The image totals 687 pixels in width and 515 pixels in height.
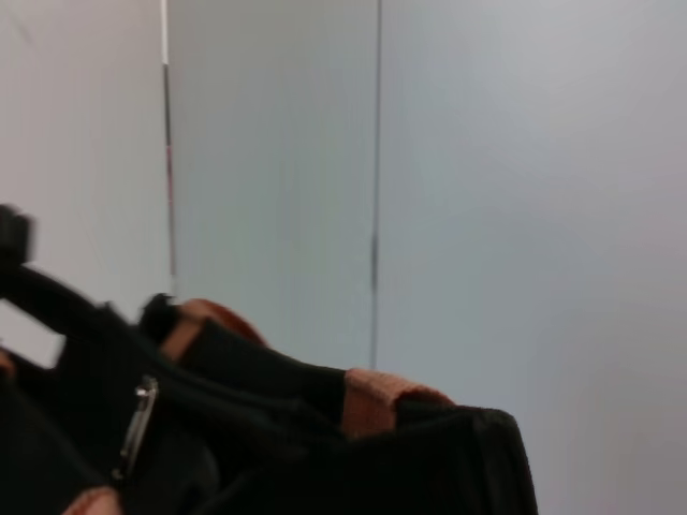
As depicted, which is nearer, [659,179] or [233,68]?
[659,179]

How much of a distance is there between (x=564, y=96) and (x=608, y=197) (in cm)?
7.5

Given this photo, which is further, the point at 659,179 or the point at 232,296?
the point at 232,296

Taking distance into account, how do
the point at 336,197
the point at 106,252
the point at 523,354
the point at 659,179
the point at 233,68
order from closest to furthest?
1. the point at 659,179
2. the point at 523,354
3. the point at 336,197
4. the point at 233,68
5. the point at 106,252

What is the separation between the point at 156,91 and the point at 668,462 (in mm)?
720

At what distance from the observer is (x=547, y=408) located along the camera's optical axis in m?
0.46

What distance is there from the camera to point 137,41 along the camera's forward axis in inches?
32.59

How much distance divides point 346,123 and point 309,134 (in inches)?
2.23

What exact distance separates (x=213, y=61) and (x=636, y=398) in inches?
23.23

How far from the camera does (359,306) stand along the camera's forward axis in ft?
2.00

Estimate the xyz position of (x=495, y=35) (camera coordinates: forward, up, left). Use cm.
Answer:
(47.1, 16.1, -10.4)

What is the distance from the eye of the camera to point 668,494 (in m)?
0.41

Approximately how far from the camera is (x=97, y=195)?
2.705ft

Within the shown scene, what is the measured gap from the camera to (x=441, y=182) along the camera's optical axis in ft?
1.71

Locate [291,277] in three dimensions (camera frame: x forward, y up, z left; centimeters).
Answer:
(68.9, -1.9, 6.3)

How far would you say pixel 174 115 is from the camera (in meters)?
0.85

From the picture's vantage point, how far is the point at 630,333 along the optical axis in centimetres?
41.2
